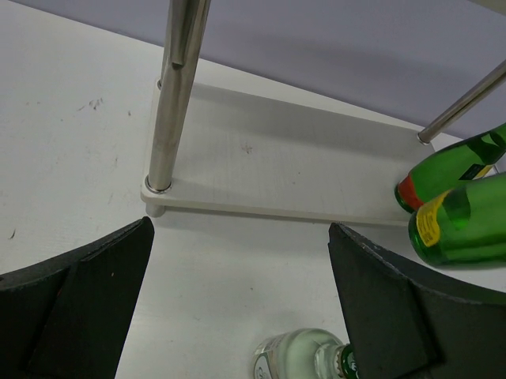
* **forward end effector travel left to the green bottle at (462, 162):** 19 centimeters
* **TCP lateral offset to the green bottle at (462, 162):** 27 centimeters right
